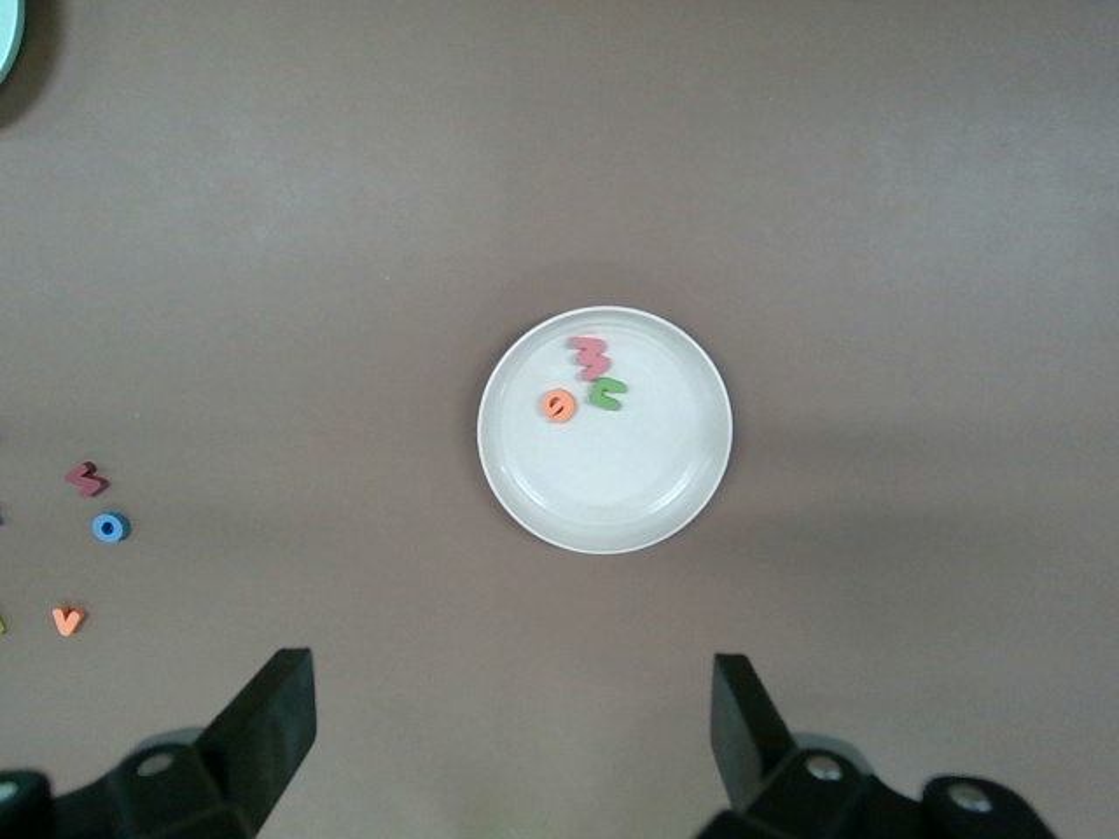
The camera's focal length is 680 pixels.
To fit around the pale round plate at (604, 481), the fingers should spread 198 mm.
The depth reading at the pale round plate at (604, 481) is 556 mm.
